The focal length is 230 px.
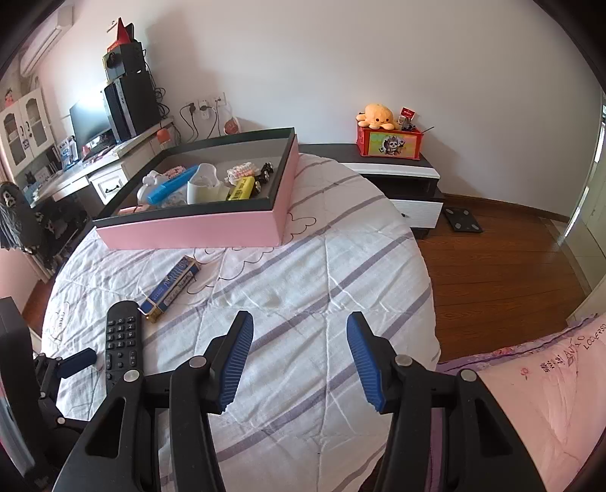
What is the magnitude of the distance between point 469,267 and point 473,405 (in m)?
1.342

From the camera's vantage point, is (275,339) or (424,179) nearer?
(275,339)

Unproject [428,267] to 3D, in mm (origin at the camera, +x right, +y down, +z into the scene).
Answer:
(680, 42, 1085)

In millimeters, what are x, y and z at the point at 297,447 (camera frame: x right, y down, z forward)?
(0, 123, 116)

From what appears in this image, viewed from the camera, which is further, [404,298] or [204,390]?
[404,298]

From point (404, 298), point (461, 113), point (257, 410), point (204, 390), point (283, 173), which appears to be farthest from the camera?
point (461, 113)

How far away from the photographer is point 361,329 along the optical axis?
10.0 cm

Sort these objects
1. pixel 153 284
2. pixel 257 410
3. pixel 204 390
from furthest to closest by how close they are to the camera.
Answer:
1. pixel 153 284
2. pixel 257 410
3. pixel 204 390

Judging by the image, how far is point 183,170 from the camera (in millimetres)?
371

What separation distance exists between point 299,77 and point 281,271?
1232 mm

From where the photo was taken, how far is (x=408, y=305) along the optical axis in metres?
0.182

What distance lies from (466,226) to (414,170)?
63.4 centimetres

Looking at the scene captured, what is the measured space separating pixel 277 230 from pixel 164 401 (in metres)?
0.189

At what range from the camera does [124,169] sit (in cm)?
81.2

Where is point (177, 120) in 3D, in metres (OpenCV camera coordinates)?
(-0.757, -0.864, 1.126)

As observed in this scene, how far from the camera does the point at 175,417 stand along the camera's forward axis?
4.9 cm

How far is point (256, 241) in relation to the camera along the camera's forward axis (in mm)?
245

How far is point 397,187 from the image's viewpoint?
1.064 meters

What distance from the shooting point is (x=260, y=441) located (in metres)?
0.120

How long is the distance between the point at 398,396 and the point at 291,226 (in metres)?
0.224

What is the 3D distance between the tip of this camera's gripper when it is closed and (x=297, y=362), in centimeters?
5.0

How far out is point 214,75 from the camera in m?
0.946

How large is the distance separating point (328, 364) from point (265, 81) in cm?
134.9

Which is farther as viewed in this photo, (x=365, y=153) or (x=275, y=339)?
(x=365, y=153)

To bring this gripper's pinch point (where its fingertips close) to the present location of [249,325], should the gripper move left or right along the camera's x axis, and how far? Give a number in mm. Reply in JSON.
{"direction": "left", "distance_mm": 26}

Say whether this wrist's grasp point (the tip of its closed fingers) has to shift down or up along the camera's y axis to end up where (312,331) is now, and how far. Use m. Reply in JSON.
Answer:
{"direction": "down", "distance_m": 0.020}

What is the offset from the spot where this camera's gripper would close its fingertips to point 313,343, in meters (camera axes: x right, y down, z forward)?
(0.010, 0.028, 0.040)
